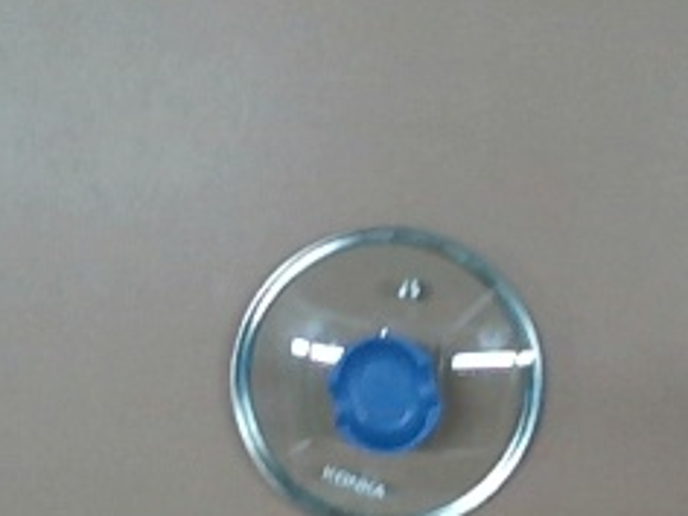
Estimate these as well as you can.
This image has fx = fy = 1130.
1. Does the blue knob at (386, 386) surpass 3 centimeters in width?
yep
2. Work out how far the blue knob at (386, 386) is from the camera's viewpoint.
roughly 58.6 centimeters
